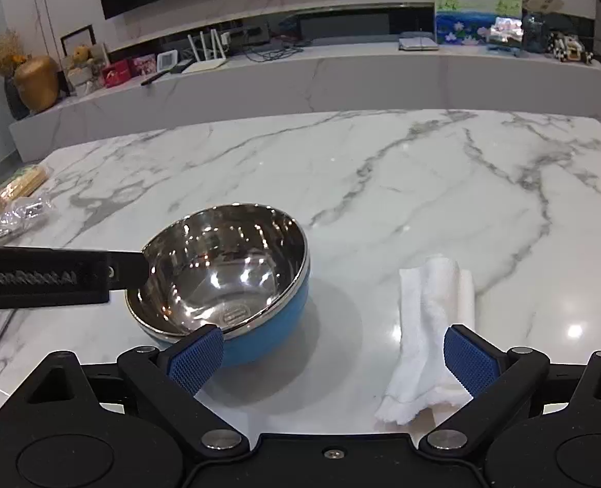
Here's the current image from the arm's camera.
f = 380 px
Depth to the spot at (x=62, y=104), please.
178.0 cm
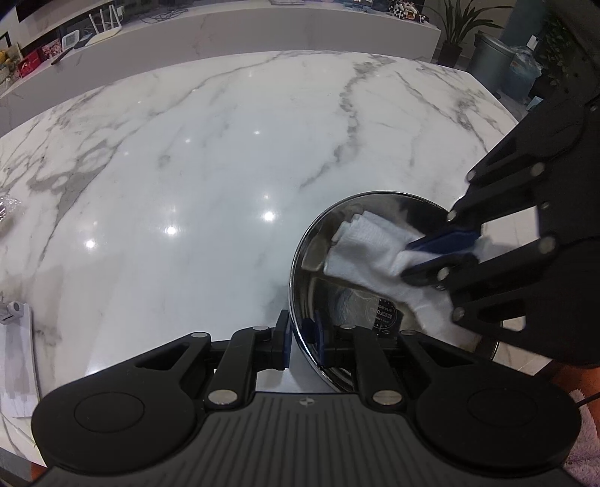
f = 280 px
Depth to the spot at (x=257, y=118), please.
28.7 cm
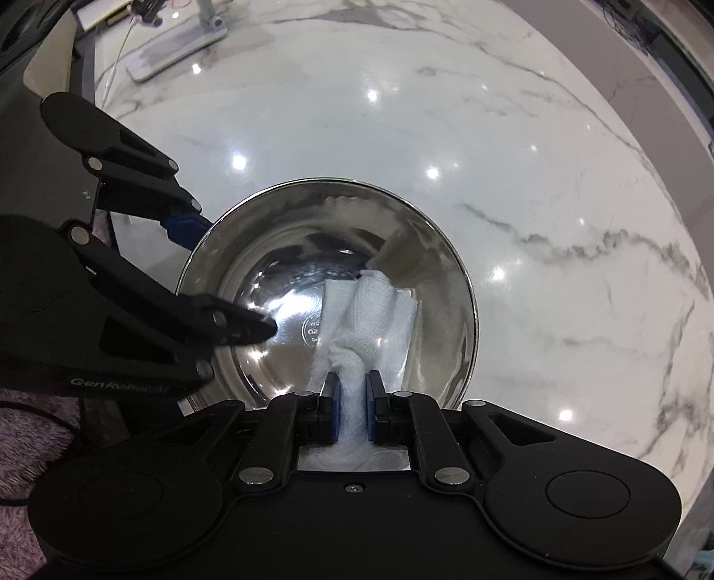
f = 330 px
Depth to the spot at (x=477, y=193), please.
22.2 cm
